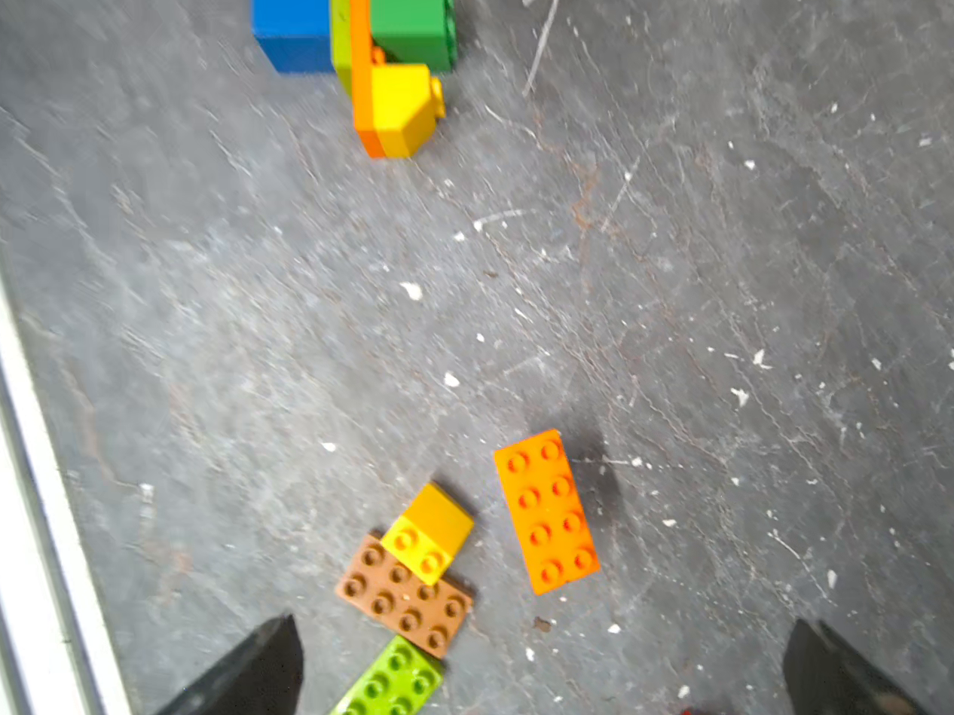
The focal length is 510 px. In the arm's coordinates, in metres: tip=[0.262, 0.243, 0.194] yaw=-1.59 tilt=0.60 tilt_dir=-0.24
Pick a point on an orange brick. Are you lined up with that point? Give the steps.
Orange brick: at (545, 511)
Going straight down, the gripper lands at: (510, 510)
Gap right in the image ≈ 0.016 m
Gap up in the image ≈ -0.001 m
Image right, in the arm's axes = (cos(yaw), sin(yaw)) = (cos(-1.59), sin(-1.59)) = (-0.019, -1.000)
Image up, in the arm's axes = (-sin(yaw), cos(yaw)) = (1.000, -0.019)
Move = gap right * image right + gap up * image up = 0.016 * (-0.019, -1.000) + (-0.001) * (1.000, -0.019) = (-0.001, -0.016) m
Target = tip + move = (0.262, 0.243) + (-0.001, -0.016) = (0.261, 0.227) m
Distance to move = sqrt((-0.001)^2 + (-0.016)^2) = 0.016 m
Lined up (within 0.02 m)? 0.016 < 0.02, so yes
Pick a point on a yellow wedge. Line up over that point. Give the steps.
Yellow wedge: at (426, 531)
Going straight down, the gripper lands at: (510, 510)
Gap right in the image ≈ -0.039 m
Gap up in the image ≈ -0.012 m
Image right, in the arm's axes = (cos(yaw), sin(yaw)) = (cos(-1.59), sin(-1.59)) = (-0.019, -1.000)
Image up, in the arm's axes = (-sin(yaw), cos(yaw)) = (1.000, -0.019)
Move = gap right * image right + gap up * image up = -0.039 * (-0.019, -1.000) + (-0.012) * (1.000, -0.019) = (-0.011, 0.039) m
Target = tip + move = (0.262, 0.243) + (-0.011, 0.039) = (0.251, 0.282) m
Distance to move = sqrt((-0.011)^2 + 0.039^2) = 0.041 m
Lined up before the move (within 0.02 m)? 0.041 >= 0.02, so no
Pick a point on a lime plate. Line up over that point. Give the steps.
Lime plate: at (377, 707)
Going straight down, the gripper lands at: (510, 510)
Gap right in the image ≈ -0.062 m
Gap up in the image ≈ -0.096 m
Image right, in the arm's axes = (cos(yaw), sin(yaw)) = (cos(-1.59), sin(-1.59)) = (-0.019, -1.000)
Image up, in the arm's axes = (-sin(yaw), cos(yaw)) = (1.000, -0.019)
Move = gap right * image right + gap up * image up = -0.062 * (-0.019, -1.000) + (-0.096) * (1.000, -0.019) = (-0.095, 0.064) m
Target = tip + move = (0.262, 0.243) + (-0.095, 0.064) = (0.167, 0.307) m
Distance to move = sqrt((-0.095)^2 + 0.064^2) = 0.115 m
Lined up before the move (within 0.02 m)? 0.115 >= 0.02, so no
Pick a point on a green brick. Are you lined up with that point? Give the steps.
Green brick: at (407, 19)
Going straight down, the gripper lands at: (510, 510)
Gap right in the image ≈ -0.056 m
Gap up in the image ≈ 0.229 m
Image right, in the arm's axes = (cos(yaw), sin(yaw)) = (cos(-1.59), sin(-1.59)) = (-0.019, -1.000)
Image up, in the arm's axes = (-sin(yaw), cos(yaw)) = (1.000, -0.019)
Move = gap right * image right + gap up * image up = -0.056 * (-0.019, -1.000) + 0.229 * (1.000, -0.019) = (0.230, 0.052) m
Target = tip + move = (0.262, 0.243) + (0.230, 0.052) = (0.492, 0.295) m
Distance to move = sqrt(0.230^2 + 0.052^2) = 0.236 m
Lined up (within 0.02 m)? 0.236 >= 0.02, so no
